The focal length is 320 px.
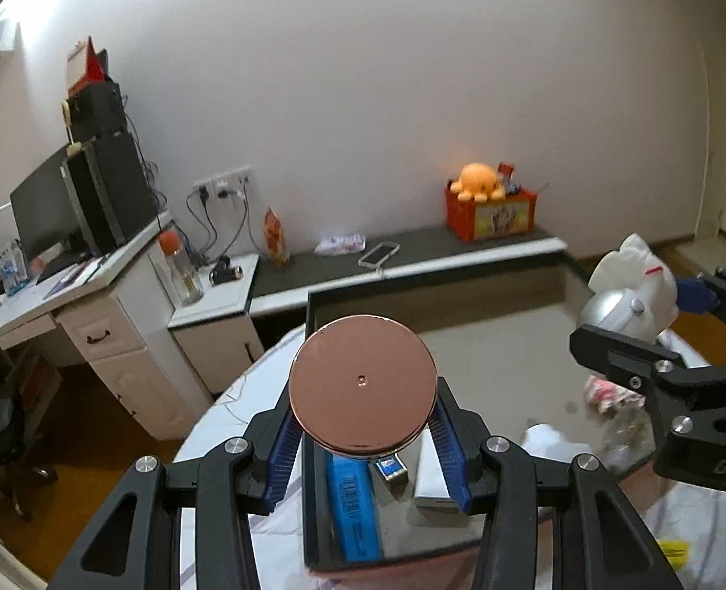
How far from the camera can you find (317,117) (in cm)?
99.9

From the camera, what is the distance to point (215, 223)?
1126 mm

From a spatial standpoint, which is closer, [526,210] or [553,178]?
[526,210]

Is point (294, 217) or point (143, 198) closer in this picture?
point (143, 198)

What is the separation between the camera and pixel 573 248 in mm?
1491

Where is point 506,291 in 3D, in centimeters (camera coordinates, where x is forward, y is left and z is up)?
(30.4, -14.9, 0.4)

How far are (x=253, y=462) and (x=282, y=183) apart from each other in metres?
1.17

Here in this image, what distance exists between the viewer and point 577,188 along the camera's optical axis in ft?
4.25

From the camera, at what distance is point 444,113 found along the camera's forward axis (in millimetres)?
1053

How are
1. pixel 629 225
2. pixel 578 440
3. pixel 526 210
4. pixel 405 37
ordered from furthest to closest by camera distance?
1. pixel 629 225
2. pixel 526 210
3. pixel 405 37
4. pixel 578 440

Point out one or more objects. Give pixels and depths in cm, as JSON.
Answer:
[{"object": "dark-rimmed shallow tray", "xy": [315, 479], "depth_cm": 15.4}, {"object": "copper-coloured round metal container", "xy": [364, 384], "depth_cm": 8.9}]

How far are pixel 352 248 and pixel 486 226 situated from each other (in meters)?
0.51

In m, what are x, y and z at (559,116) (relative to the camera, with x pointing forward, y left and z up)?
(1.085, -0.915, 0.841)

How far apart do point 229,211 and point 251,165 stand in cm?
19.9

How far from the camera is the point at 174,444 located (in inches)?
39.12

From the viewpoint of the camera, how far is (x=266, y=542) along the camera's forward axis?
0.499 feet

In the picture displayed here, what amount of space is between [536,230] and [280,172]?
1.04 metres

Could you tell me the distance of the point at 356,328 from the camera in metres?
0.10
